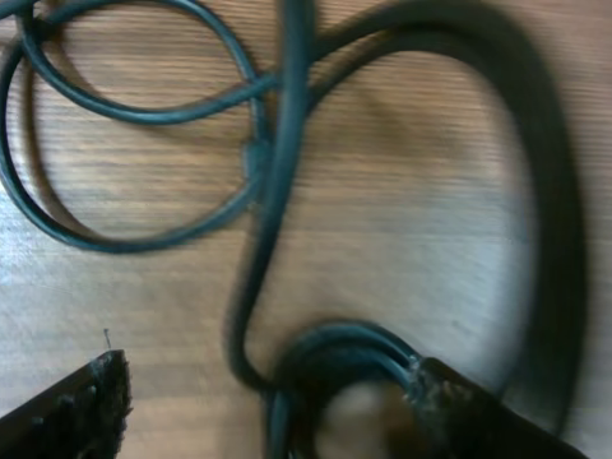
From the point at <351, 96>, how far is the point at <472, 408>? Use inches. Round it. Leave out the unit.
5
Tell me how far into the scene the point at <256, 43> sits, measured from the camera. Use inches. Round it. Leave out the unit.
6
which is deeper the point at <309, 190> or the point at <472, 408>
point at <309, 190>
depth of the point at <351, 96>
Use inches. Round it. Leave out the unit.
7
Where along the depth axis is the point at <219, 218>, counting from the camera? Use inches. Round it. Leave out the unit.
6
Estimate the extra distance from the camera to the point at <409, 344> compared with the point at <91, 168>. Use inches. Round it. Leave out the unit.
1
